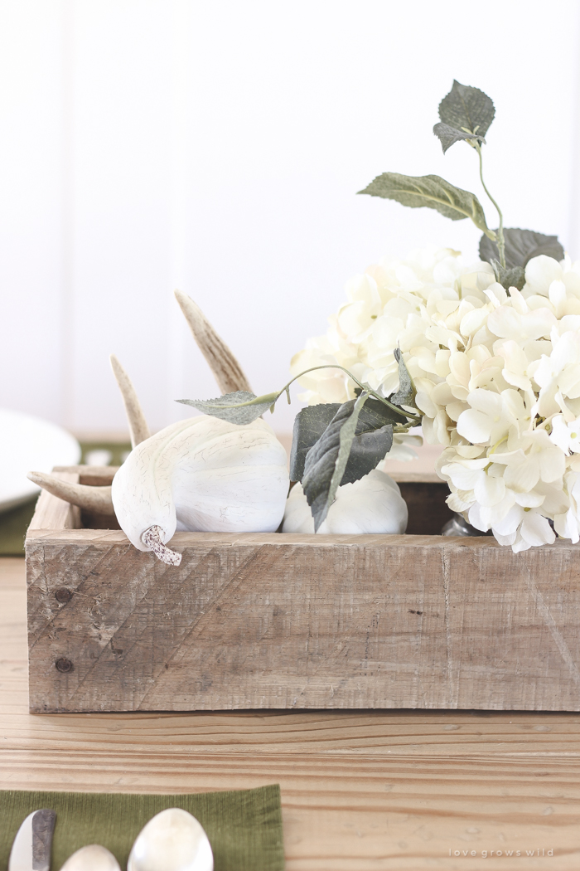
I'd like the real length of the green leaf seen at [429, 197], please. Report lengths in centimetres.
Approximately 10.0 cm.
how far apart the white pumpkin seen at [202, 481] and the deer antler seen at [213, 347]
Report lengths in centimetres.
Approximately 14.8 cm.
